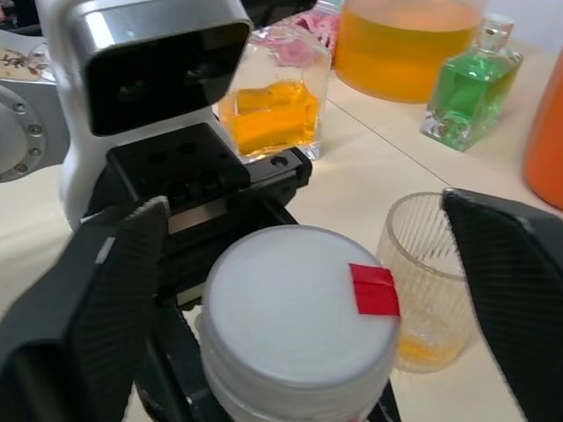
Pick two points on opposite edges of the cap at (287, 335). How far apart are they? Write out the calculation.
True size ≈ 4.2 cm
Edges: (199, 335), (397, 335)
Size in pixels = 397 - 199 = 198 px
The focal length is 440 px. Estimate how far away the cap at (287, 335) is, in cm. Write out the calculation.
Distance from the camera = focal length * true size / size in pixels = 440 * 4.2 / 198 = 9.3 cm
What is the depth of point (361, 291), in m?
0.10
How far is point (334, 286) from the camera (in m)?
0.10
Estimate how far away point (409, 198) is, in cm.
25.8
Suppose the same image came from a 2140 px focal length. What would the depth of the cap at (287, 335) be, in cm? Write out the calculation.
Distance from the camera = focal length * true size / size in pixels = 2140 * 4.2 / 198 = 45.4 cm
